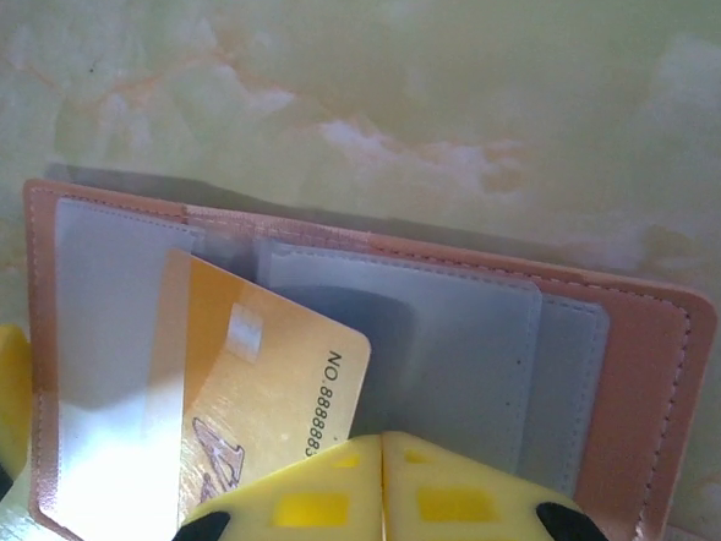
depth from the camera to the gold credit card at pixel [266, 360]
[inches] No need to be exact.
4 inches

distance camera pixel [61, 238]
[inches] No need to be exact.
5 inches

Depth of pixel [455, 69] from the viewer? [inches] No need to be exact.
3 inches

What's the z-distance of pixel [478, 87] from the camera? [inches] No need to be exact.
3 inches

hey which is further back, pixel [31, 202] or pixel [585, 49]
pixel [31, 202]

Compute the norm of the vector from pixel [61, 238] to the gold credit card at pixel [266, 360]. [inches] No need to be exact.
3 inches

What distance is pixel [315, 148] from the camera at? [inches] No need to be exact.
4 inches

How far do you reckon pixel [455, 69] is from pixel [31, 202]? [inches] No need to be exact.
5 inches

